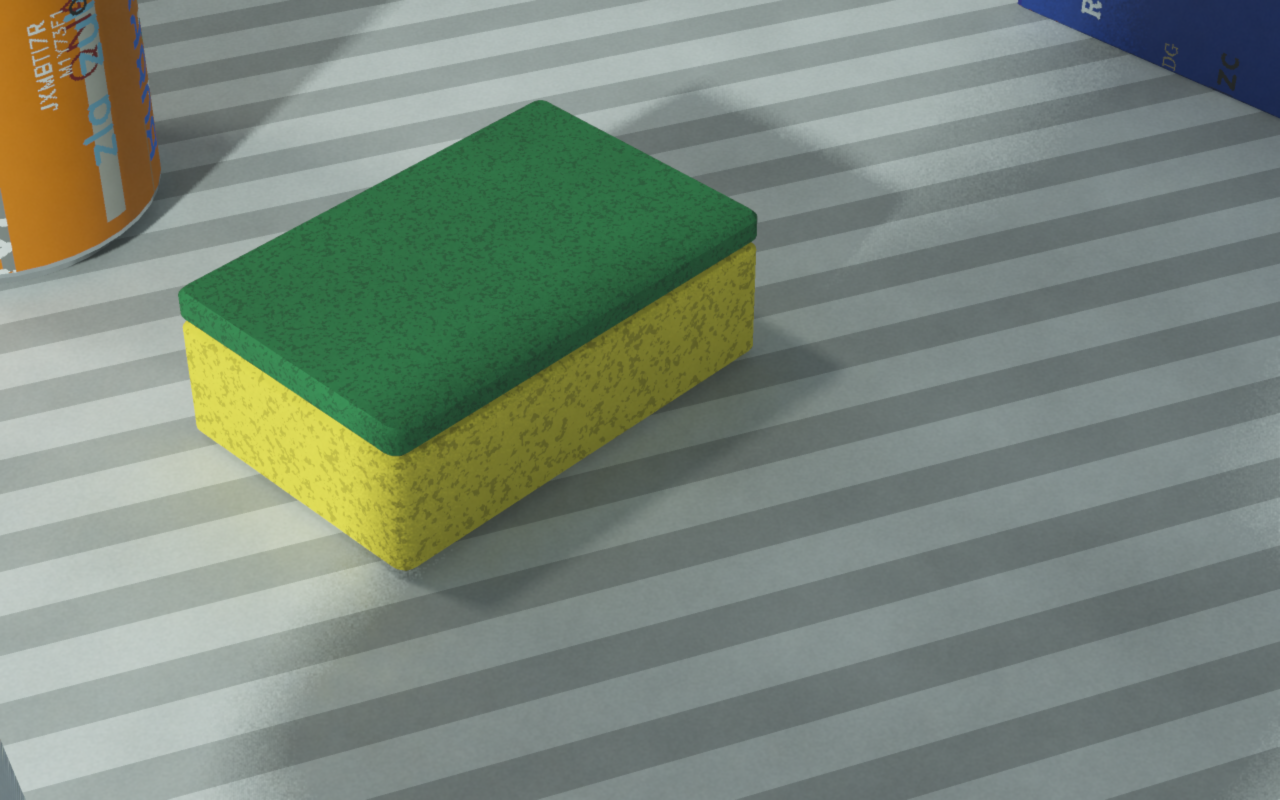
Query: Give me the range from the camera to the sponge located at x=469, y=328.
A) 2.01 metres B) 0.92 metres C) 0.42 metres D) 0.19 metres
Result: C)
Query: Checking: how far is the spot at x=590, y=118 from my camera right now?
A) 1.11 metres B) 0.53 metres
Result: B)
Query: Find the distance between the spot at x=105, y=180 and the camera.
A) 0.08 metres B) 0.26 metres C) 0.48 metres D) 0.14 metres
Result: C)
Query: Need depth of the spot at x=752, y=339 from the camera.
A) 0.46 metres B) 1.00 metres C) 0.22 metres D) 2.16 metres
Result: A)
